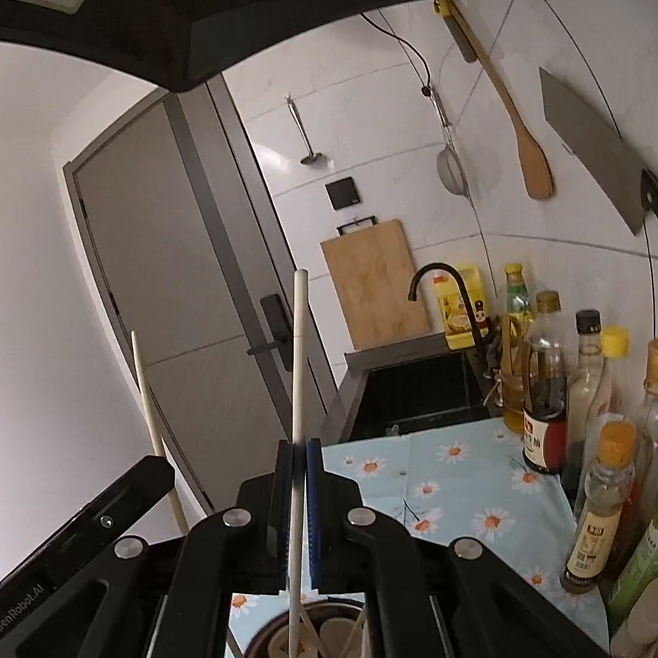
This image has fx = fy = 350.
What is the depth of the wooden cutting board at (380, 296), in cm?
108.9
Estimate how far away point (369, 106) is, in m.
0.816
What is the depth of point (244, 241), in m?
1.134
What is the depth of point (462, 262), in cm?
92.7
